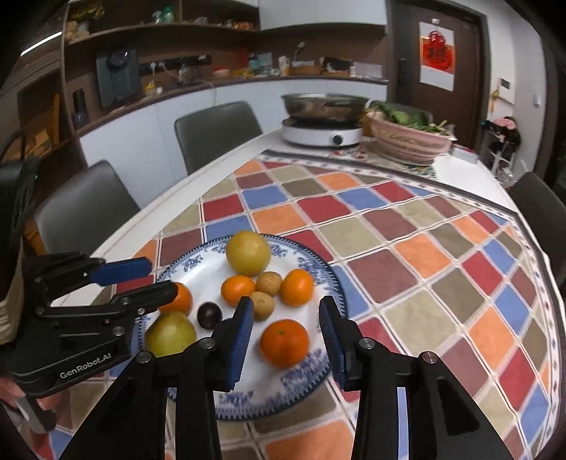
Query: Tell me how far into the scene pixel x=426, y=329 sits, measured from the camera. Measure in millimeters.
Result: About 173 millimeters
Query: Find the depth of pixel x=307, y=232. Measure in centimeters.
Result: About 29.3 centimeters
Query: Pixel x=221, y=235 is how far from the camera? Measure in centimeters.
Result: About 30.1 centimeters
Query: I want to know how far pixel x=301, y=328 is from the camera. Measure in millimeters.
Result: About 162 millimeters
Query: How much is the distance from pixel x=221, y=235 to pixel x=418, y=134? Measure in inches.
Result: About 17.8 inches
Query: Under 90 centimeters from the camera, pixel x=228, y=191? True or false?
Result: True
